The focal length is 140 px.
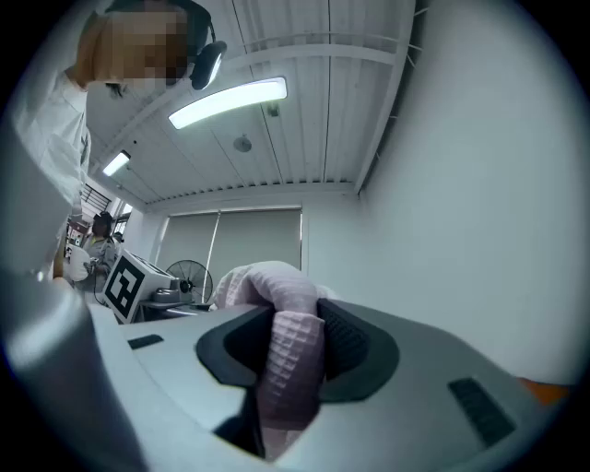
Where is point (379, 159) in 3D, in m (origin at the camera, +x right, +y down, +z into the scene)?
(1.040, -0.922, 1.512)

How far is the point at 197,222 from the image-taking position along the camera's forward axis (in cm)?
269.5

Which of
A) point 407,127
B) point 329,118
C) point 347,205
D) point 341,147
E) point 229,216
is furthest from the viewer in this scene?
point 229,216

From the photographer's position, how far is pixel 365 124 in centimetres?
129.8

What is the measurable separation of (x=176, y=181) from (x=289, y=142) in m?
2.44

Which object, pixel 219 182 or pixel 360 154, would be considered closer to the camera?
pixel 360 154

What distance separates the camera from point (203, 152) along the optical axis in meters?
1.69

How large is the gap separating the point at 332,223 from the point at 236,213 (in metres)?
1.85

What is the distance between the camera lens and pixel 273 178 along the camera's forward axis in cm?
228.4

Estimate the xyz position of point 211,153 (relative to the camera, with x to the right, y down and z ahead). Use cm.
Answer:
(-128.7, -117.9, 172.7)

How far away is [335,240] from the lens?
2015mm

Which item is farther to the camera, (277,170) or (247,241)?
(247,241)

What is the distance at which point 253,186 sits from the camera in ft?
8.17

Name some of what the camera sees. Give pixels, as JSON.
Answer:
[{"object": "doubled strip", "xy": [293, 370]}]

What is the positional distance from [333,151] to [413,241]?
58.42 inches

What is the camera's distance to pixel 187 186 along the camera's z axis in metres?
2.41

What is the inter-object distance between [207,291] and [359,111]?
330.7cm

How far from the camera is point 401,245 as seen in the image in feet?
3.92
